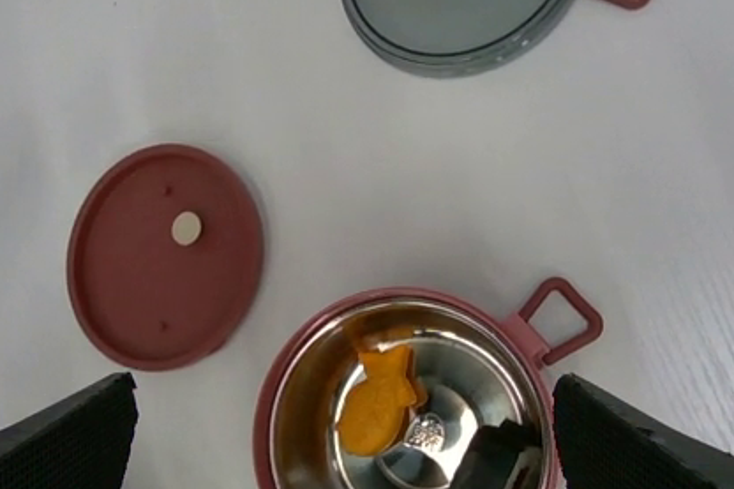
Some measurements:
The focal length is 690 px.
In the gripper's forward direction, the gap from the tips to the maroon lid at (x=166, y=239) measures 23.0 centimeters.
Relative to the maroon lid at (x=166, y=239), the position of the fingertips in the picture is lower.
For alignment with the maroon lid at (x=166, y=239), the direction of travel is left.
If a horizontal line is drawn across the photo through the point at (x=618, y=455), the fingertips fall above it.
